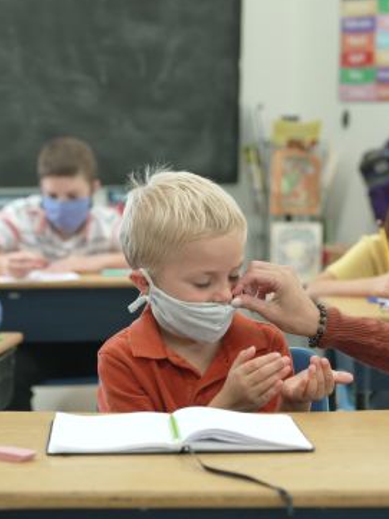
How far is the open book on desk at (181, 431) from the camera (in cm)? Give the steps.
Opposite edges: (48, 434), (300, 429)
Actual span ~ 35.3 cm
Span in pixels = sqrt((300 - 48)**2 + (434 - 429)**2) = 252 px
Focal length ~ 1150 px
Distance from the camera = focal length * actual span / span in pixels = 1150 * 35.3 / 252 = 161.1 cm
